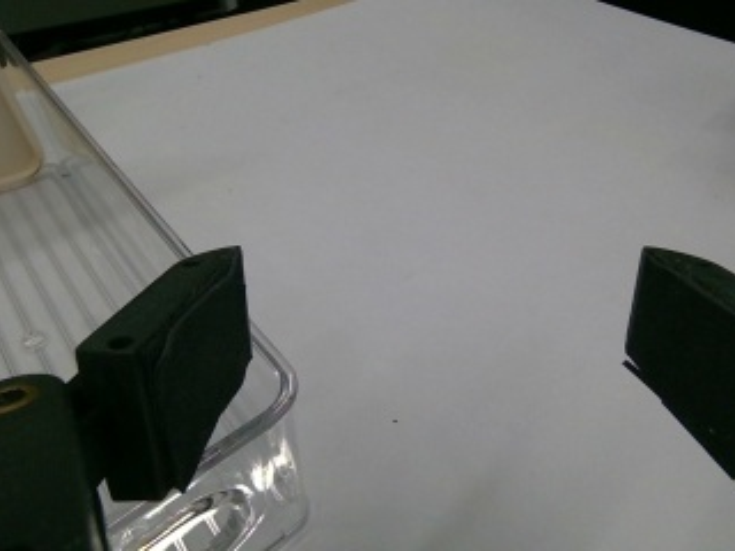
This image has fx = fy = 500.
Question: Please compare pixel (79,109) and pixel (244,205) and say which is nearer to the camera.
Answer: Pixel (244,205)

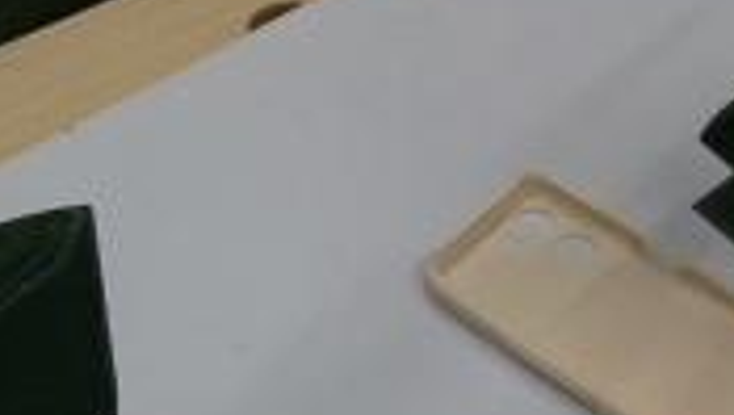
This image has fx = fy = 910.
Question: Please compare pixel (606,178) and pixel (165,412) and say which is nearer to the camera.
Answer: Pixel (165,412)

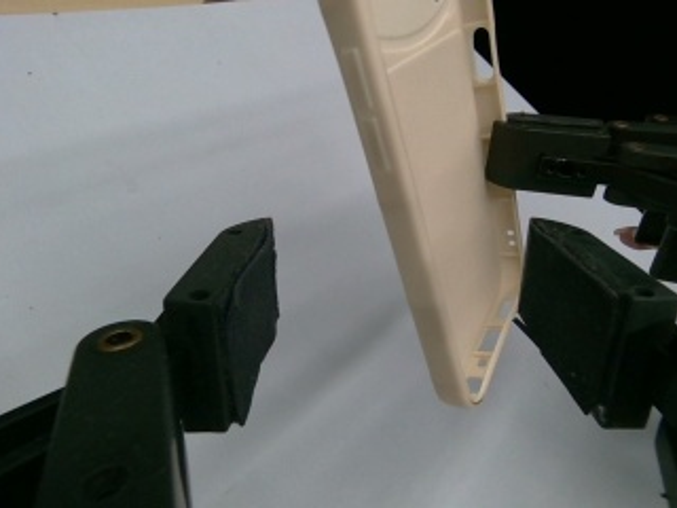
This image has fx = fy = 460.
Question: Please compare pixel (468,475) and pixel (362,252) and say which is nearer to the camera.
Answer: Pixel (468,475)

